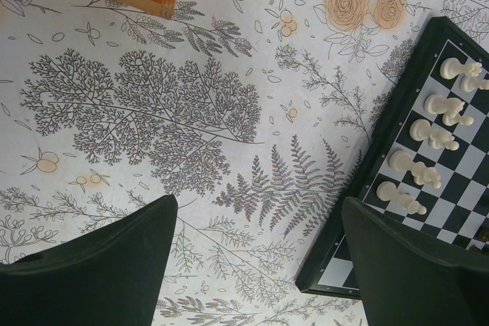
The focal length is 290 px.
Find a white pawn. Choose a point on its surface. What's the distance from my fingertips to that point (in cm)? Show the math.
Where the fingertips would meet: at (260, 203), depth ≈ 14.9 cm
White pawn: at (386, 191), depth ≈ 27.4 cm
Ahead = object depth - fingertip depth = 27.4 - 14.9 = 12.5 cm
Right of the fingertips ≈ 11.7 cm
Down from the fingertips ≈ 0.5 cm
Total distance = √(ahead² + right² + down²) = √(12.5² + 11.7² + 0.5²) = 17.1 cm
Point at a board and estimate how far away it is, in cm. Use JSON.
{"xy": [478, 169], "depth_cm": 31.6}
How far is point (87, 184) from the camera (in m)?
0.21
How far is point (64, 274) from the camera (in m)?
0.06
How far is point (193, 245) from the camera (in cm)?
25.2
